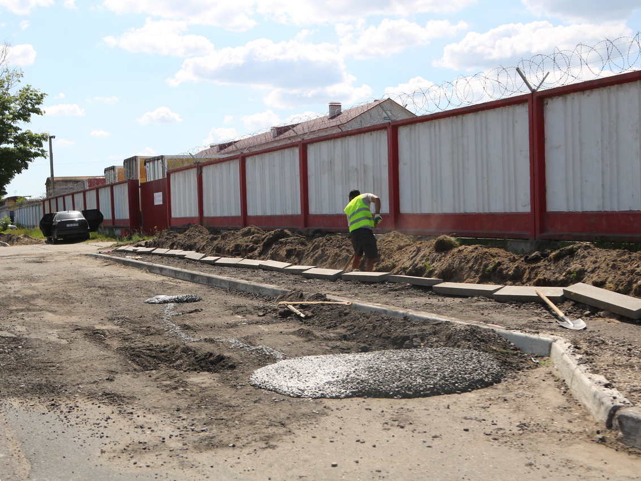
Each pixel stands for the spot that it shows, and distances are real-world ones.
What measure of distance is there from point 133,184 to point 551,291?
23.7 metres

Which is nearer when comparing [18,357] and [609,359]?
[609,359]

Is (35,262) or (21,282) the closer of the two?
(21,282)

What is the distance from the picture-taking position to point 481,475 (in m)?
3.12

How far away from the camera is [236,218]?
683 inches

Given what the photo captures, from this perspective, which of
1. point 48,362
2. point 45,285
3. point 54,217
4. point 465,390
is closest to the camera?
point 465,390

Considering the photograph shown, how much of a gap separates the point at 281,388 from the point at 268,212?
1130cm

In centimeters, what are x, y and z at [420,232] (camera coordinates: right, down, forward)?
(180, -15, 1090)

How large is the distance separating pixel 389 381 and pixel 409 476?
138 cm

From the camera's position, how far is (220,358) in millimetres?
5316

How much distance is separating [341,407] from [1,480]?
81.9 inches

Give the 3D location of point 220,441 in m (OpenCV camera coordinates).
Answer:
(-0.60, 1.20, 3.62)

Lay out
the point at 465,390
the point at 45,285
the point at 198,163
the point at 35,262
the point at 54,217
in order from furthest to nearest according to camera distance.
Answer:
the point at 54,217, the point at 198,163, the point at 35,262, the point at 45,285, the point at 465,390

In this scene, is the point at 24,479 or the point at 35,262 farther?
the point at 35,262

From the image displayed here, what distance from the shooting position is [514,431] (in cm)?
370

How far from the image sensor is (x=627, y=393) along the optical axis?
152 inches

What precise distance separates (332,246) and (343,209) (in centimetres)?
156

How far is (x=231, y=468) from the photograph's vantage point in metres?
3.25

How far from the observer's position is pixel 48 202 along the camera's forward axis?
4869 cm

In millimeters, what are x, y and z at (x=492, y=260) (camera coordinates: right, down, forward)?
(2318, 266, 8222)

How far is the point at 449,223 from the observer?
33.9 ft

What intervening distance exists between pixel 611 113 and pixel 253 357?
5692mm

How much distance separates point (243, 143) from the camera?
48354mm
